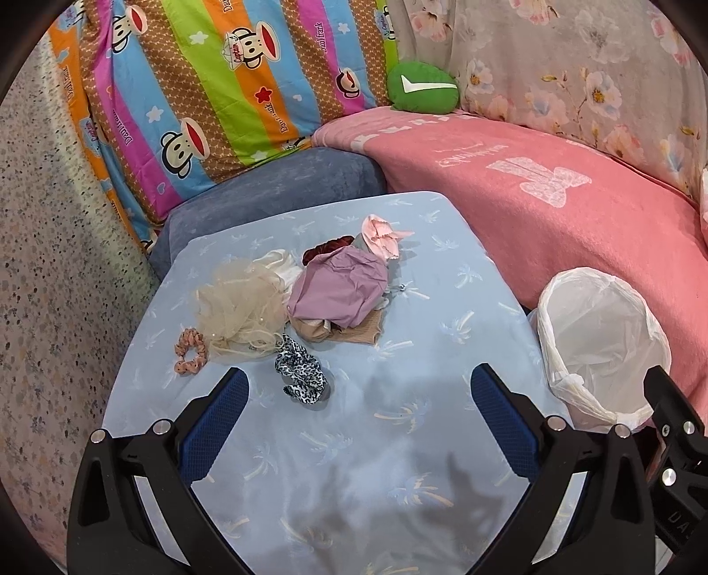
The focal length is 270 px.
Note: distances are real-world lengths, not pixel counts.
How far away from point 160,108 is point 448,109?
1.236 m

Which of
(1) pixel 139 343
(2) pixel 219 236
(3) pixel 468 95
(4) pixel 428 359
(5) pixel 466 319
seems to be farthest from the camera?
(3) pixel 468 95

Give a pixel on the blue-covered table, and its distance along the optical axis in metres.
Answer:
(398, 442), 0.233 metres

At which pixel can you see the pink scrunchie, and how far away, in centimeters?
(190, 351), 35.4 centimeters

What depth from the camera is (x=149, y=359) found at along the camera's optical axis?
0.352 metres

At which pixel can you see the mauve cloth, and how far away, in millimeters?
[341, 288], 310 millimeters

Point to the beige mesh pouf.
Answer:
(240, 310)

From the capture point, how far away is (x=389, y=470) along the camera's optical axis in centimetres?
21.4

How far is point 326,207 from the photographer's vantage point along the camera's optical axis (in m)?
0.587

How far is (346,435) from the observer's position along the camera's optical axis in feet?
0.806

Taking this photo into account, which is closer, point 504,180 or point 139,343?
point 139,343

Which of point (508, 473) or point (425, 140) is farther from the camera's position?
point (425, 140)

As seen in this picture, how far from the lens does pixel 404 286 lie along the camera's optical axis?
374 mm

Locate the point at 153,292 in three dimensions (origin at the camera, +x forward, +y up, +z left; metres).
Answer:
(0.811, -0.013, 0.781)

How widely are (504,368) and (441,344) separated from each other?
81mm

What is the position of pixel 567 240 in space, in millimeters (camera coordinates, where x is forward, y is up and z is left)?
(377, 87, -370)

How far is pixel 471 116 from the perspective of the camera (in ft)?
3.331

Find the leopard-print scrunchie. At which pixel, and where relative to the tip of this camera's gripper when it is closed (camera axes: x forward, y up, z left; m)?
(301, 372), offset (0.151, -0.055, 0.063)

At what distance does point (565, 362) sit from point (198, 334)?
0.657 meters

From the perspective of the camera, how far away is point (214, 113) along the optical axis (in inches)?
28.45

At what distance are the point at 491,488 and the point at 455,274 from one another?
0.290 meters

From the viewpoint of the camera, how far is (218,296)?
32.7 cm
